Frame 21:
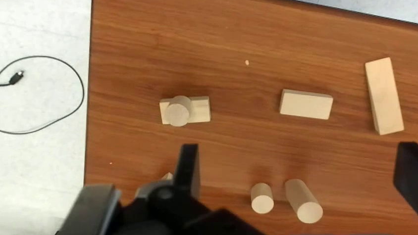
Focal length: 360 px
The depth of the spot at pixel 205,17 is 42 centimeters.
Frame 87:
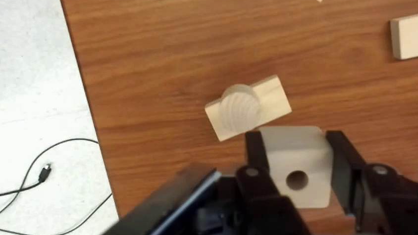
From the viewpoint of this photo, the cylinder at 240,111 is 24 centimeters away.
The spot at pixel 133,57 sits 28 centimeters from the camera.
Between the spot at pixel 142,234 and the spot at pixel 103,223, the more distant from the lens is the spot at pixel 103,223.
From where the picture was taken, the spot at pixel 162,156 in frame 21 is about 49 centimeters away.
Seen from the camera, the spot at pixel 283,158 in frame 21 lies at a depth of 47 centimeters.
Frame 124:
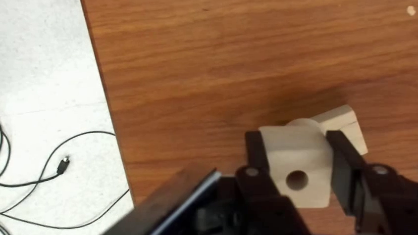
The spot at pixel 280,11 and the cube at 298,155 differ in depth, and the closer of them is the cube at 298,155.
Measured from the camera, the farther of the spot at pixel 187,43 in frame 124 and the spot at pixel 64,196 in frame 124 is the spot at pixel 64,196 in frame 124.
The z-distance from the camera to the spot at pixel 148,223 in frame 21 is 11 centimeters.
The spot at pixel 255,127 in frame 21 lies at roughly 46 centimeters from the camera.
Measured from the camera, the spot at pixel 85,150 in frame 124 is 109 centimeters away.
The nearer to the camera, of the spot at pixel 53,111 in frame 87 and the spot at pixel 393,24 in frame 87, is the spot at pixel 393,24 in frame 87.
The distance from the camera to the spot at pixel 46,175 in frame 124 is 113 centimeters.
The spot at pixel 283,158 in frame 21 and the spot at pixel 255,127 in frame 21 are 6 centimeters apart.
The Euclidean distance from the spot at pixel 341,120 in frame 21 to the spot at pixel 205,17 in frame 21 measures 21 centimeters.
